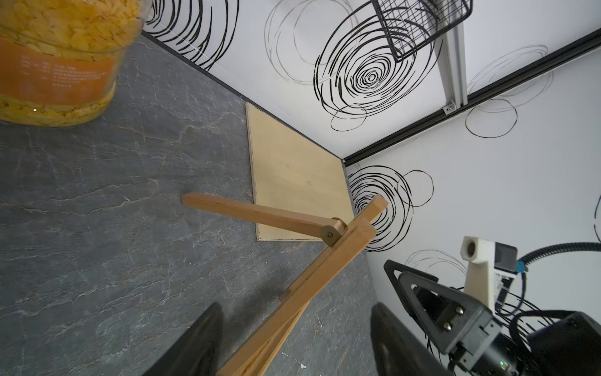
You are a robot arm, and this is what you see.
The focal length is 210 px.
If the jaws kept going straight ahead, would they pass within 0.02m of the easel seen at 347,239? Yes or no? No.
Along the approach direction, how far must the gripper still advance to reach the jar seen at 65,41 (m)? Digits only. 0.122
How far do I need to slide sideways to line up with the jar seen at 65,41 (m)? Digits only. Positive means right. -0.171
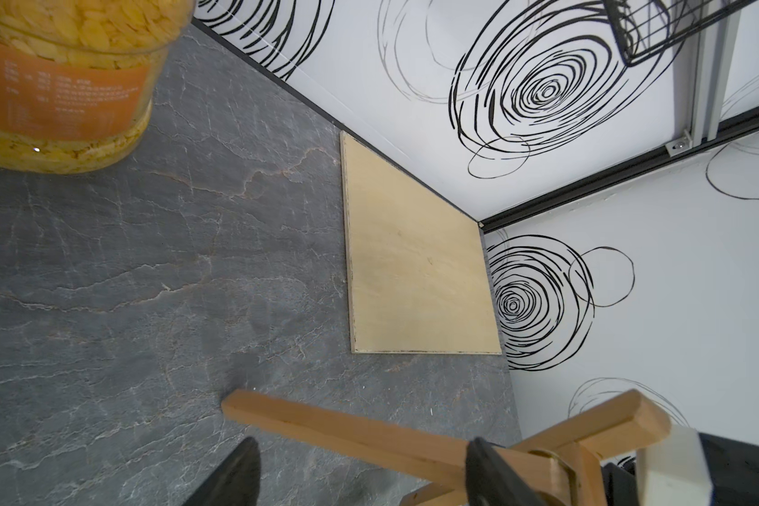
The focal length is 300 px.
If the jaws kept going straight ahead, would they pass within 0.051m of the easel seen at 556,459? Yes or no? No.
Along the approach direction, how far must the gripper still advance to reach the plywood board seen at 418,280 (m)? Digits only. 0.375
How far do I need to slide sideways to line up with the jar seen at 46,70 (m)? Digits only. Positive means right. -0.143
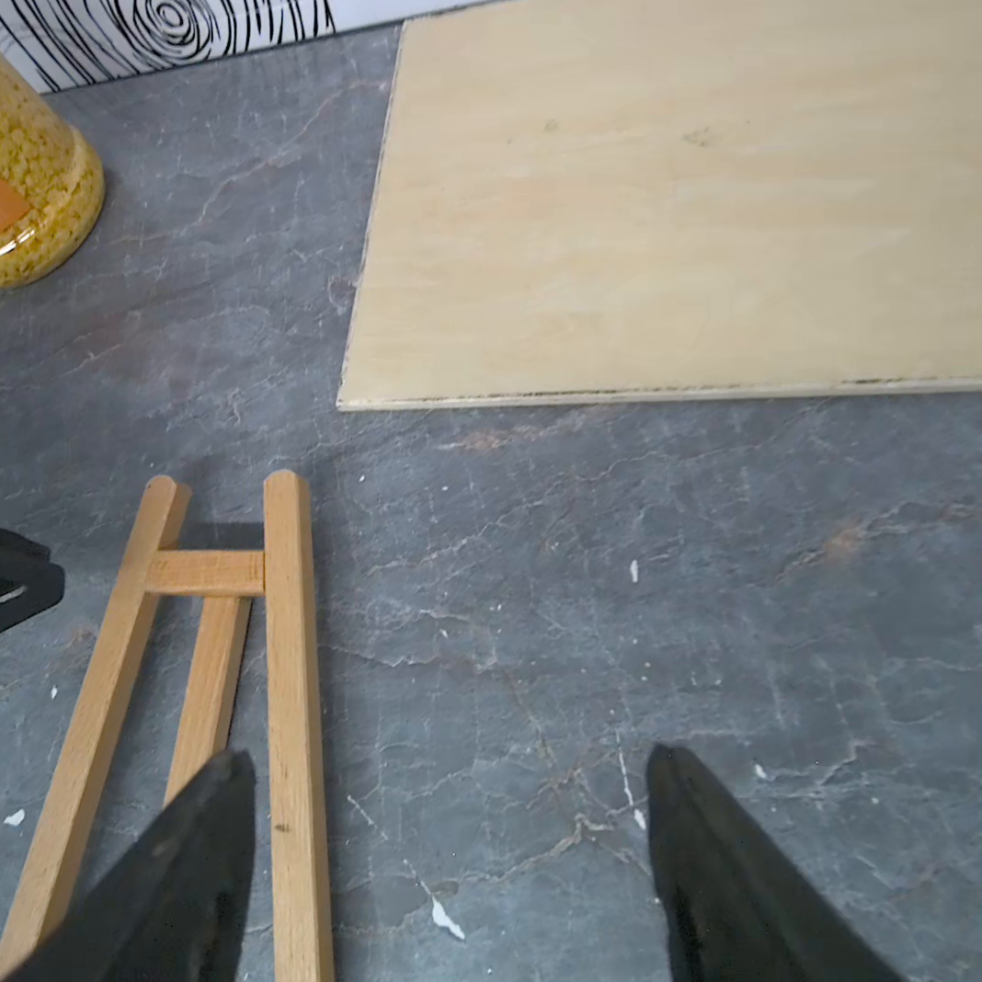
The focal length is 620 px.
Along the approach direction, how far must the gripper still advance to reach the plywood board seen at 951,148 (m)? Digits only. 0.271
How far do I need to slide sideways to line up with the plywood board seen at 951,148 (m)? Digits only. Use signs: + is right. +0.245
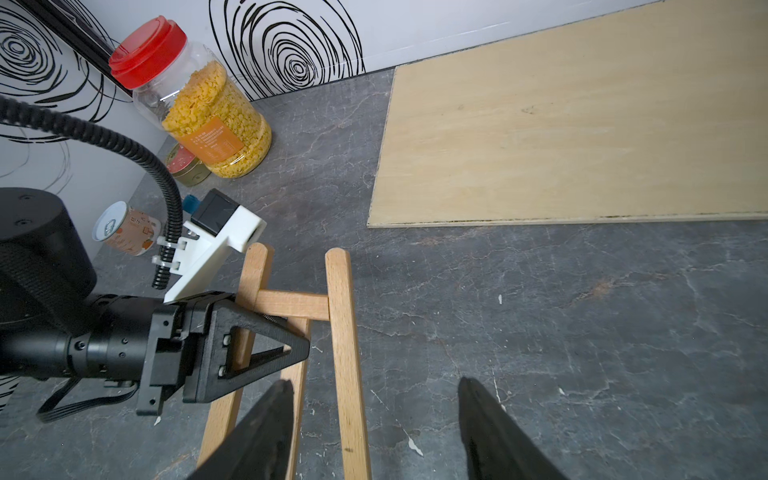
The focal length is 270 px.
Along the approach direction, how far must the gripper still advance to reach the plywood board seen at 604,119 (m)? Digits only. 0.268
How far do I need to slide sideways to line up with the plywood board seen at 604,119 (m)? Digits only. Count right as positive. +0.255
